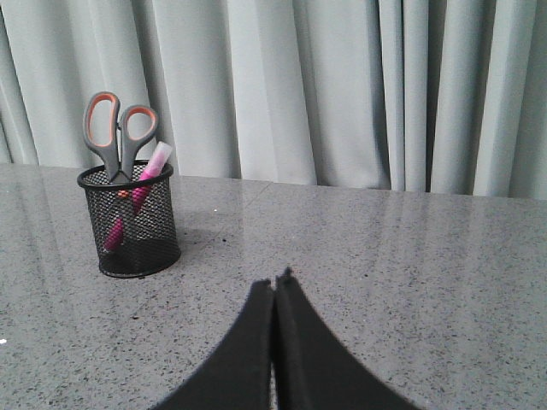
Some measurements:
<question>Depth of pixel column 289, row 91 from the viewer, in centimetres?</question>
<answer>63.6 cm</answer>
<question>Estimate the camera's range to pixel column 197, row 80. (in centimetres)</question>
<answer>67.6 cm</answer>
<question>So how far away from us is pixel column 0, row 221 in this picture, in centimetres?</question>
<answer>56.2 cm</answer>
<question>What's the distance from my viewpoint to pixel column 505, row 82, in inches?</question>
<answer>21.2 in</answer>
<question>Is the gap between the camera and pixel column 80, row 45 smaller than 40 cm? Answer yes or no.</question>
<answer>no</answer>
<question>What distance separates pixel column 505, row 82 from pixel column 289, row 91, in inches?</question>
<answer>11.4 in</answer>
